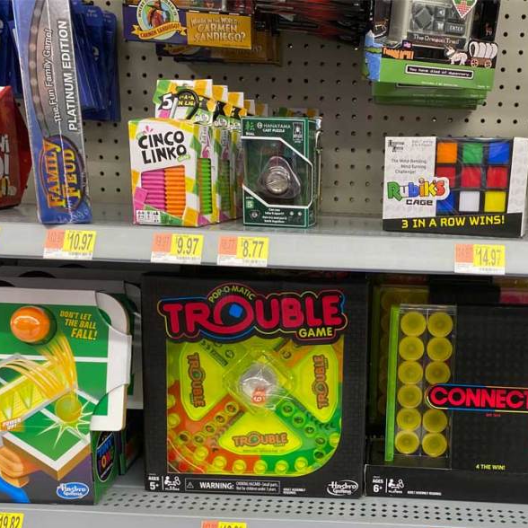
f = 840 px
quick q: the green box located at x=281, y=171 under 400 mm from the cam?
no
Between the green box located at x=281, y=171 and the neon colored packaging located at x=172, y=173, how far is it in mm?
126 mm
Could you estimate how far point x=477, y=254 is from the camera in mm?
946 mm
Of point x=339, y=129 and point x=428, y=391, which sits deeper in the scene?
point x=339, y=129
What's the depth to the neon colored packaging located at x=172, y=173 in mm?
973 mm
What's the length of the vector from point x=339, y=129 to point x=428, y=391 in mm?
490 mm
